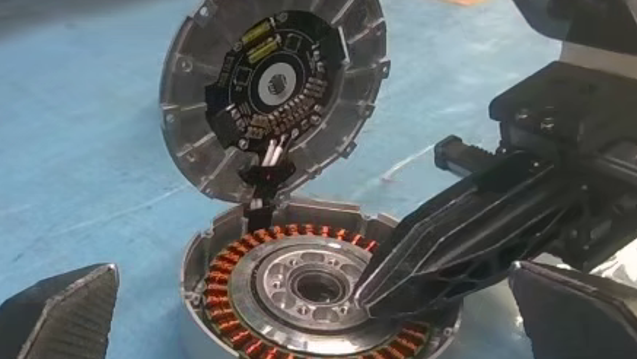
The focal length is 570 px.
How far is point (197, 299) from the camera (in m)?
0.184
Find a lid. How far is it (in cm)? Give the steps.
Pixel: (274, 67)
Endpoints: (166, 144), (379, 6)
Size in the image = sqrt((379 - 166)**2 + (144 - 6)**2) = 254 px
True size ~ 8.3 cm
Distance from the camera = focal length * true size / size in the image = 570 * 8.3 / 254 = 18.6 cm
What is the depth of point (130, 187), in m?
0.281
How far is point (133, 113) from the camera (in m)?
0.347
